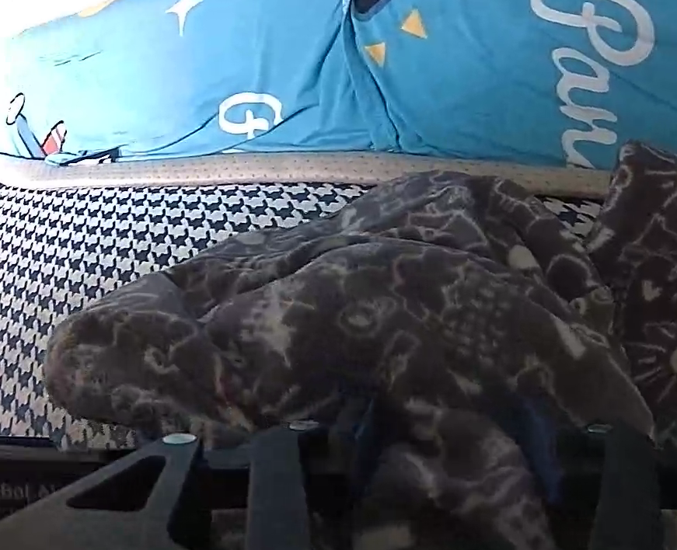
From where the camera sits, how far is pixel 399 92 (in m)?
0.396

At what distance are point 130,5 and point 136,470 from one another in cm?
54.9

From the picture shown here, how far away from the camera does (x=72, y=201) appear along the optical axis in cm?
54.9

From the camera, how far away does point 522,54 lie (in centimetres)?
34.5

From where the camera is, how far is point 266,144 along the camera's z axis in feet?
1.558

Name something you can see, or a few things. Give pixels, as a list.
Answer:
- garment [416,309]

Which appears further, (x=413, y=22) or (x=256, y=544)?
(x=413, y=22)

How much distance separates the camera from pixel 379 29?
1.273ft

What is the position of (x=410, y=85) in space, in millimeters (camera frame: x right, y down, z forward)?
(48, -133, 392)

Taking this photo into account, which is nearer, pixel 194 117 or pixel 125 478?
pixel 125 478

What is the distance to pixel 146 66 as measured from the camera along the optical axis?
517 millimetres

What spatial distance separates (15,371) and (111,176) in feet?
0.786

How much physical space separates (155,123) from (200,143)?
0.064m

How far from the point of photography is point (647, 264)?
0.769 ft

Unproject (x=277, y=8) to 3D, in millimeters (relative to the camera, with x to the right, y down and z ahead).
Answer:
(-56, -208, 425)

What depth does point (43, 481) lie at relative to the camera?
0.433ft

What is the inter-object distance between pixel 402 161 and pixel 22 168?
51.5 centimetres
